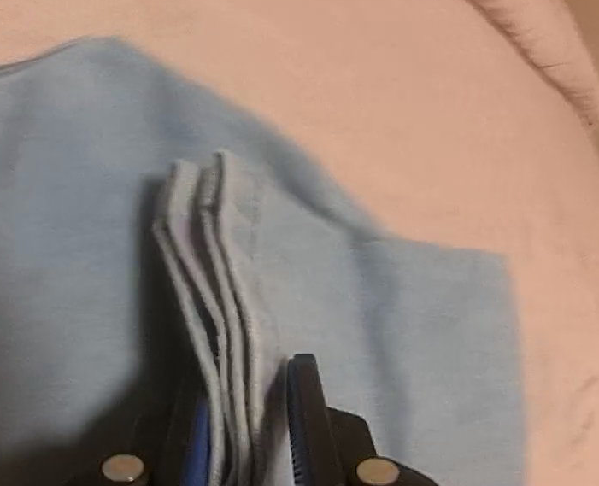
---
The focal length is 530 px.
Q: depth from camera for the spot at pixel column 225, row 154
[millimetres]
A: 155
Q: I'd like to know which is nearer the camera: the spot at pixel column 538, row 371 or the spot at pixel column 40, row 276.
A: spot at pixel column 40, row 276
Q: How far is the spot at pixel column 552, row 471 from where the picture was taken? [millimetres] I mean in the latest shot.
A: 299
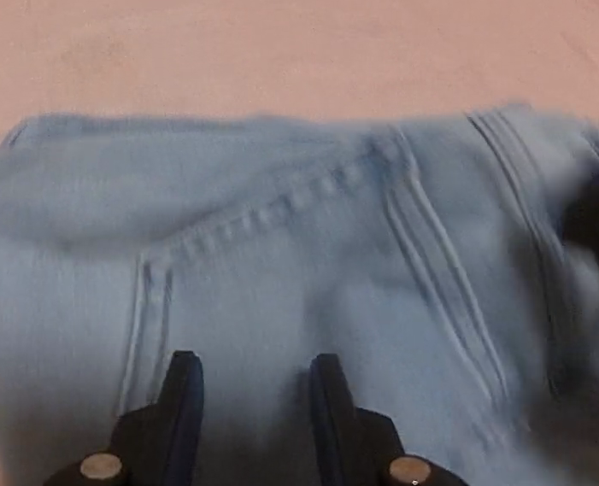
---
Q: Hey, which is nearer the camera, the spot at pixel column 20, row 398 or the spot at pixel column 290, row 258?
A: spot at pixel column 20, row 398
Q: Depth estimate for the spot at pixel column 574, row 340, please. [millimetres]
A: 143
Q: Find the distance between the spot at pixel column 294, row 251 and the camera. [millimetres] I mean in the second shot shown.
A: 145
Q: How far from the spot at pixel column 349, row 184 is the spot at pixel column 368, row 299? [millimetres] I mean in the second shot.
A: 34
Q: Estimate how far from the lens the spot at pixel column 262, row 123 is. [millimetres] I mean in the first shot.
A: 176
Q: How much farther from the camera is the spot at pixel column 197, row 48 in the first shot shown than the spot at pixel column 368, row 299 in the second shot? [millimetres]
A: 66
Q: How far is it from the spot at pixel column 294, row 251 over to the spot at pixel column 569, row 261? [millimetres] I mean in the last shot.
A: 83
